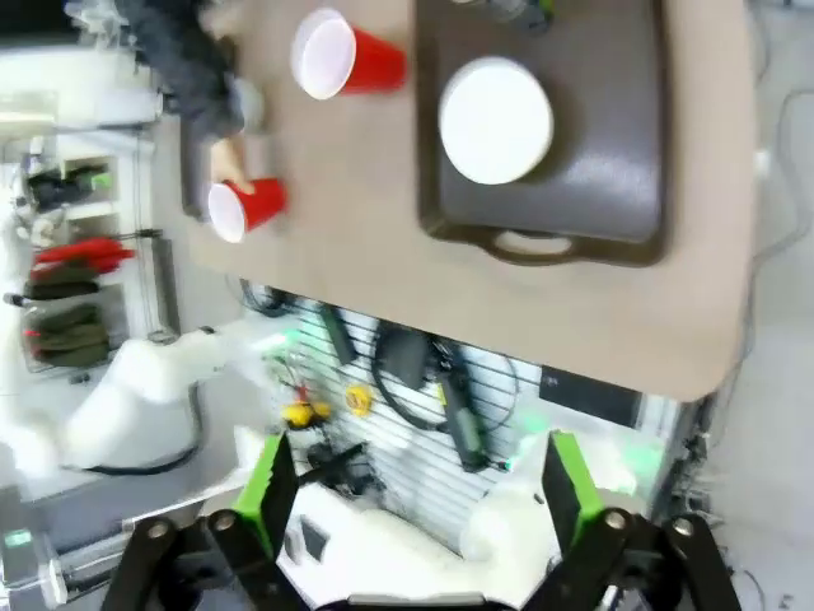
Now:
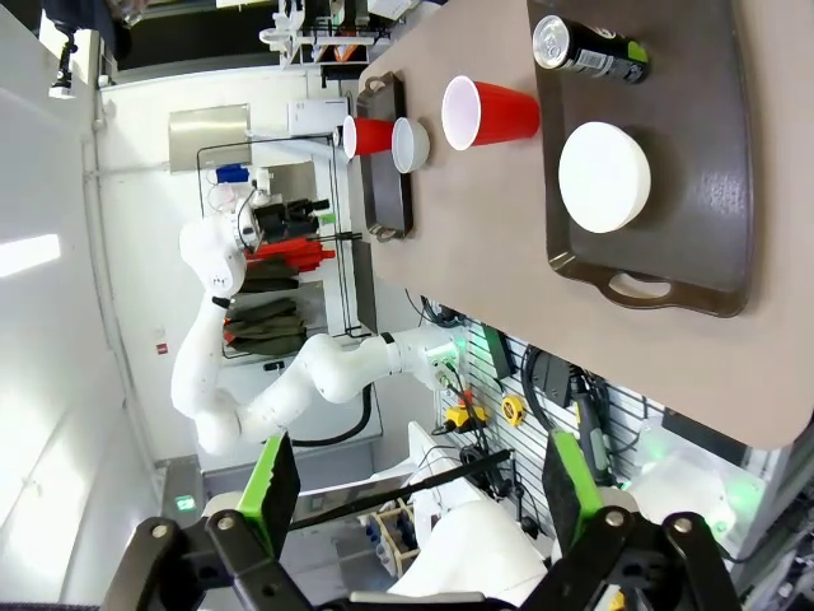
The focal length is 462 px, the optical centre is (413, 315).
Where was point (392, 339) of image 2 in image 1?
[215, 332]
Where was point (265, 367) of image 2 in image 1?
[71, 380]
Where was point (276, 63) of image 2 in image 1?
[90, 47]
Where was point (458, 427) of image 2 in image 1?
[299, 425]
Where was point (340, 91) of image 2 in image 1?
[150, 79]
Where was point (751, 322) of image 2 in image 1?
[661, 273]
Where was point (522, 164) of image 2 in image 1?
[384, 121]
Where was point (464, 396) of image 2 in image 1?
[300, 391]
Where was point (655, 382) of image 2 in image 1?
[551, 345]
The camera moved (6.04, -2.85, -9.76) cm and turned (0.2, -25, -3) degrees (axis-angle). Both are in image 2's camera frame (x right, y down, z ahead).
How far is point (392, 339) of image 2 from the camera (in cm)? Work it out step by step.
Match in image 1: (215, 332)
Lens distortion: too large to triangulate
Estimated depth ≈ 121.7 cm
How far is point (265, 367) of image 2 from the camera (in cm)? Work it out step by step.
Match in image 1: (71, 380)
Lens distortion: too large to triangulate
Estimated depth ≈ 426.9 cm
